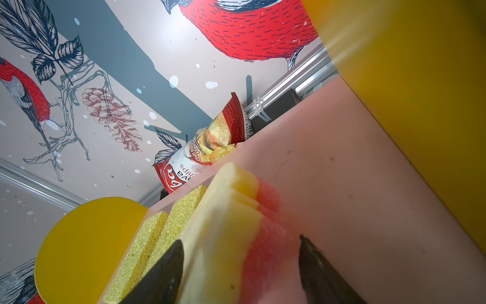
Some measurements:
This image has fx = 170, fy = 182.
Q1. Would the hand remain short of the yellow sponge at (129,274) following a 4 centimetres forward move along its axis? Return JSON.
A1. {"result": true}

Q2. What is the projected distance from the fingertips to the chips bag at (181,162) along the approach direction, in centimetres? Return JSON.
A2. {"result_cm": 21.5}

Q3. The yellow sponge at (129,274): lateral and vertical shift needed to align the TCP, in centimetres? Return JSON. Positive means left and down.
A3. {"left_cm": 15.9, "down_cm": 17.0}

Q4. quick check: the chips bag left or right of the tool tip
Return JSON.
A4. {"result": "left"}

